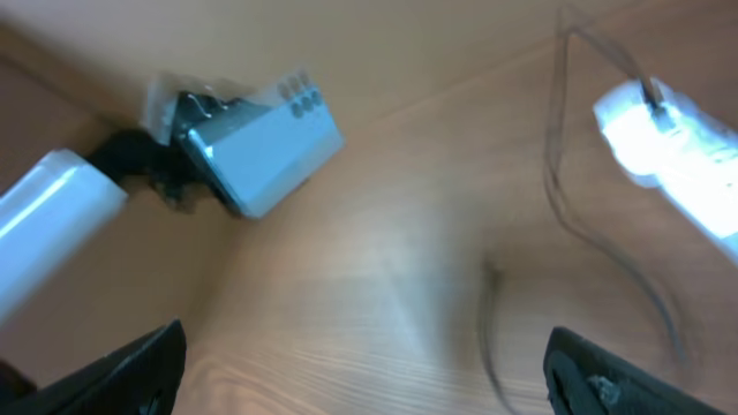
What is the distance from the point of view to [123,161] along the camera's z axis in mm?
369

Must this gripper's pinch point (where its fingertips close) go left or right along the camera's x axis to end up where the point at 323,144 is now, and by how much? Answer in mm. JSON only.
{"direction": "left", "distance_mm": 42}

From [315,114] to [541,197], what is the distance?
29.0 centimetres

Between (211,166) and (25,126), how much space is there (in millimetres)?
835

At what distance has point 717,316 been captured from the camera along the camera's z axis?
0.30 m

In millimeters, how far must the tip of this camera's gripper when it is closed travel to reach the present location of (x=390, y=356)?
441

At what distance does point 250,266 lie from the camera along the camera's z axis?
0.87 metres

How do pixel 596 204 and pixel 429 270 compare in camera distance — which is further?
pixel 429 270

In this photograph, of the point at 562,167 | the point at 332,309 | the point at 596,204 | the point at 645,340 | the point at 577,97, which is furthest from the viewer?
the point at 332,309

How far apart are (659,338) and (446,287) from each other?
0.23 meters

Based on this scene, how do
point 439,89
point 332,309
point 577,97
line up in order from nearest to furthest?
1. point 577,97
2. point 332,309
3. point 439,89

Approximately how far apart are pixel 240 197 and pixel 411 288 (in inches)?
11.53

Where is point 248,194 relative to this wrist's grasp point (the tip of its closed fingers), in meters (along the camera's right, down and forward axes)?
(-0.103, -0.046, 0.237)

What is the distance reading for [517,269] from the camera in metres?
0.44

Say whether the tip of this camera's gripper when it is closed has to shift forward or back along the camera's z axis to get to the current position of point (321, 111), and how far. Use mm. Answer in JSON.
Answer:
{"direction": "forward", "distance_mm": 278}

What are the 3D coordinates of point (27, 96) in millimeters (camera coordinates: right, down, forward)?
(-769, -250, 842)

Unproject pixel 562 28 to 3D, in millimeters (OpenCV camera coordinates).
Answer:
(295, -267, 556)

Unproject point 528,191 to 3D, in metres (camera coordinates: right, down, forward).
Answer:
(0.206, -0.018, 0.471)

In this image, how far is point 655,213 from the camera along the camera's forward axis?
0.37 meters

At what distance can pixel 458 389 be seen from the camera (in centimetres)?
42.0

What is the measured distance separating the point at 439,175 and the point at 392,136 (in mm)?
172

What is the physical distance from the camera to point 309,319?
64.7 centimetres

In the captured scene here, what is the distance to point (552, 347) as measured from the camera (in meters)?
0.09

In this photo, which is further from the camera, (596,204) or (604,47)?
(604,47)

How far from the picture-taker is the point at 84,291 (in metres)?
0.87

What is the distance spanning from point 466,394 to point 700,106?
1.282 feet
